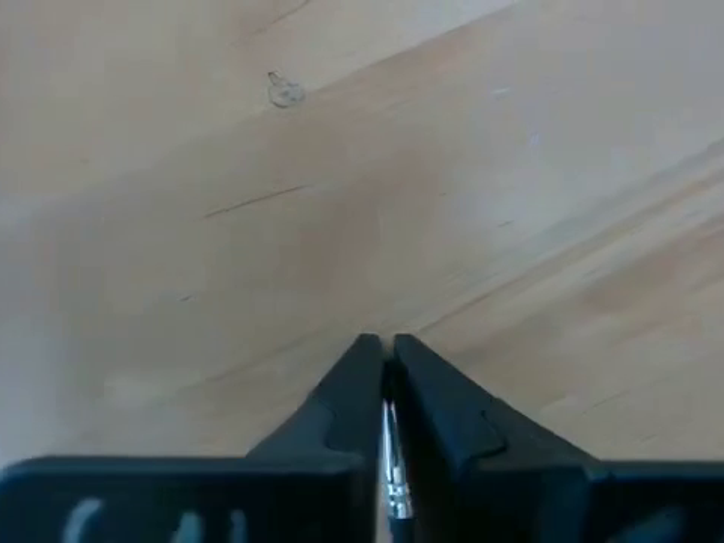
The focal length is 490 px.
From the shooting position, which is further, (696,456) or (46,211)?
(696,456)

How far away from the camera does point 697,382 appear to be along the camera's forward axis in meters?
0.106

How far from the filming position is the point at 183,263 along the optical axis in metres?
0.091

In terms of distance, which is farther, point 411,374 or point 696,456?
point 696,456

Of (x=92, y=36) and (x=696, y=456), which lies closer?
(x=92, y=36)

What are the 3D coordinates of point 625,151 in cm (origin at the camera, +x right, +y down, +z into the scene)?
(5.2, -2.4, 9.7)

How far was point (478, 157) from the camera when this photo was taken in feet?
0.309

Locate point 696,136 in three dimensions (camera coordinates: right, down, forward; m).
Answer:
(0.066, -0.027, 0.098)

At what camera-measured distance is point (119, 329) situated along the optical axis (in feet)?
0.299

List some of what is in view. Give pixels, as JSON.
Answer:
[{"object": "silver ferrule", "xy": [392, 453]}]

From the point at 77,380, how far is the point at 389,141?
0.075 meters

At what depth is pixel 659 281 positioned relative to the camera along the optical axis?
102mm

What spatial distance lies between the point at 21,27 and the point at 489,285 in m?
0.097

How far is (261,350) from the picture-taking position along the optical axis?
9.5 centimetres

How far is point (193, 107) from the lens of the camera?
0.087m

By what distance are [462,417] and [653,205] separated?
0.064 metres

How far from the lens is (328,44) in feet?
0.290

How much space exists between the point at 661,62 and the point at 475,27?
1.48 inches
